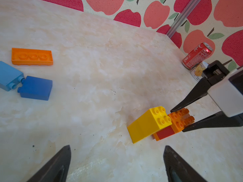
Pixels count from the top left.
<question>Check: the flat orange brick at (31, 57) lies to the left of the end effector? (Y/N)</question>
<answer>Y</answer>
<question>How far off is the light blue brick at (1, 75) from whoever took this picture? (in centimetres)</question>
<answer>17.1cm</answer>
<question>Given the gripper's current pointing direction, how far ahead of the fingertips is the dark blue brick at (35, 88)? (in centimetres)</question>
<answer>10.0cm</answer>
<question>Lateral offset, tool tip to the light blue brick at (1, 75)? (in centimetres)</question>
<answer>17.9cm left</answer>
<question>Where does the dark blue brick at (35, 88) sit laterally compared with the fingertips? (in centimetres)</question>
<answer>13.3cm left</answer>
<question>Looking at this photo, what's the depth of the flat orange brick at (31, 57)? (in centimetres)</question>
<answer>21.5cm</answer>
